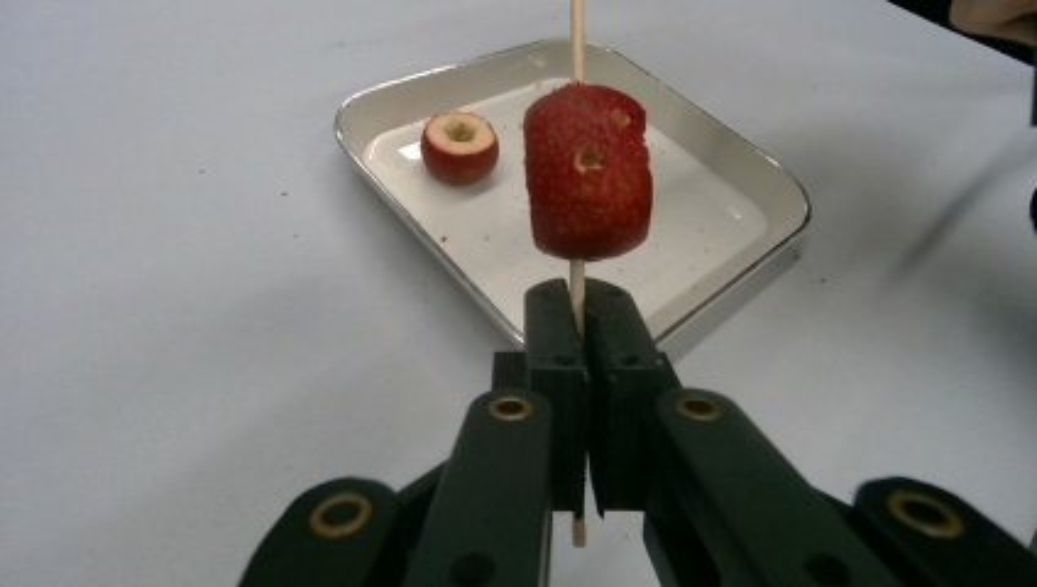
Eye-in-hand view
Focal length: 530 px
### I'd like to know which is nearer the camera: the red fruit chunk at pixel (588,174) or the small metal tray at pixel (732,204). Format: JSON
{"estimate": "red fruit chunk"}

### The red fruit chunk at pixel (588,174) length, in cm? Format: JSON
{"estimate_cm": 2.8}

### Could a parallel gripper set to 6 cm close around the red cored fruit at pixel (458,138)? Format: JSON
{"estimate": true}

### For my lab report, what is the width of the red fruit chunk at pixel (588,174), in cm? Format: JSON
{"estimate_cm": 2.0}

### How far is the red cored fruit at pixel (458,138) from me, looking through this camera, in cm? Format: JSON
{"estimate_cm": 20.8}

